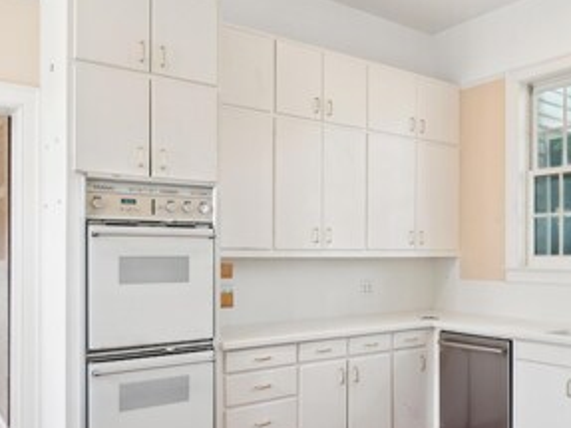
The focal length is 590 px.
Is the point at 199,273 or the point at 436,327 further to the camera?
the point at 436,327

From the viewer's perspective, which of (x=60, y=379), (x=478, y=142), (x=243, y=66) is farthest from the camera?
(x=478, y=142)

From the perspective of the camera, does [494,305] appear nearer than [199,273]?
No

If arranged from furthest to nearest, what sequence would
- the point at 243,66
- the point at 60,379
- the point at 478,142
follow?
the point at 478,142 → the point at 243,66 → the point at 60,379

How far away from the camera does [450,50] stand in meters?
4.78

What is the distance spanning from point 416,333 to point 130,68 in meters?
2.42

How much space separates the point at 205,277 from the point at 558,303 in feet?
7.77

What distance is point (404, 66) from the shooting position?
479 cm

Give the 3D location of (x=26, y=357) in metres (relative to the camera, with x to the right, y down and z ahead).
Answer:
(-1.34, 0.77, 3.28)

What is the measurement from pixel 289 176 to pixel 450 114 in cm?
158

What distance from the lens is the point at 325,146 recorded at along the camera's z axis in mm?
3956

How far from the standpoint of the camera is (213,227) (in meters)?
3.25

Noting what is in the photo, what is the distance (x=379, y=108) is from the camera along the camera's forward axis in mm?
4190

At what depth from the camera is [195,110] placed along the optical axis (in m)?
3.21

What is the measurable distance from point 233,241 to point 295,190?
1.79ft

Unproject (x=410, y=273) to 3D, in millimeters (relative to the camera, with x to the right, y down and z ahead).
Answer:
(1043, 496, 4704)

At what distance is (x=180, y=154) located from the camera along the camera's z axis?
3.16m

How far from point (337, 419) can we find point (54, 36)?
8.59 ft

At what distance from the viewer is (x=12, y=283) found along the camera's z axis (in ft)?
11.0

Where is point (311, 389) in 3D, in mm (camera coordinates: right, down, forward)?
(169, 1067, 3501)

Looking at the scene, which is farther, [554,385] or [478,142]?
[478,142]

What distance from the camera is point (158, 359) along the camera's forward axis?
3.01m

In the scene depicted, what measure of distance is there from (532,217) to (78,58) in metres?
3.08
